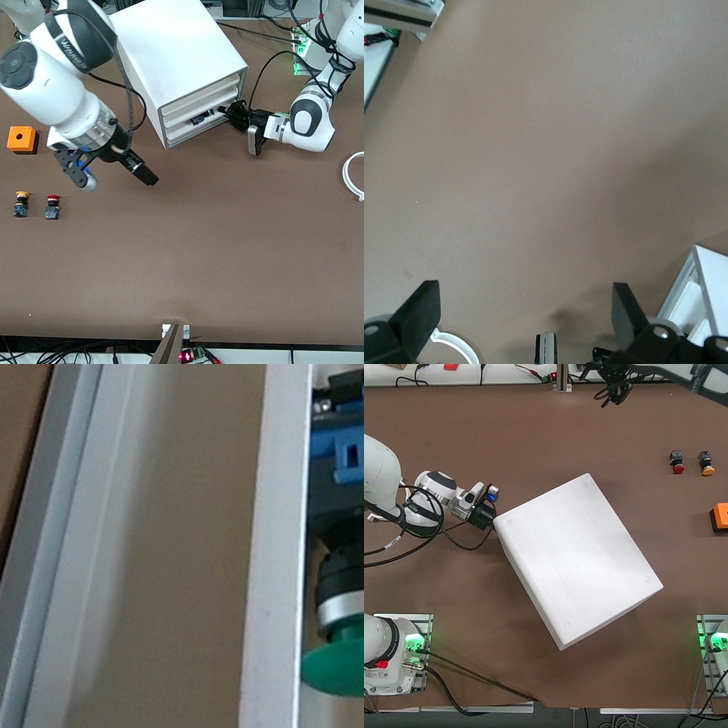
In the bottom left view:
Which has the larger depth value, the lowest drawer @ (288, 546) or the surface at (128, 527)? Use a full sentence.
Of the lowest drawer @ (288, 546) and the surface at (128, 527), the one sitting further away is the surface at (128, 527).
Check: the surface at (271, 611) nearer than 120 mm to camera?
no
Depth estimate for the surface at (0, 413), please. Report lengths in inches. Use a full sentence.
Measured from the camera, the surface at (0, 413) is 8.4 in away.
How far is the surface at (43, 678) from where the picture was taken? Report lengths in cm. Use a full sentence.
The surface at (43, 678) appears at a camera distance of 18.6 cm.
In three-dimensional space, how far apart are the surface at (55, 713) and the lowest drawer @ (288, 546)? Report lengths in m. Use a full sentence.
The 3D distance between the surface at (55, 713) and the lowest drawer @ (288, 546) comes to 0.071 m.
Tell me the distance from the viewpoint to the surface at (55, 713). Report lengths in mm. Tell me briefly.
The depth of the surface at (55, 713) is 182 mm.
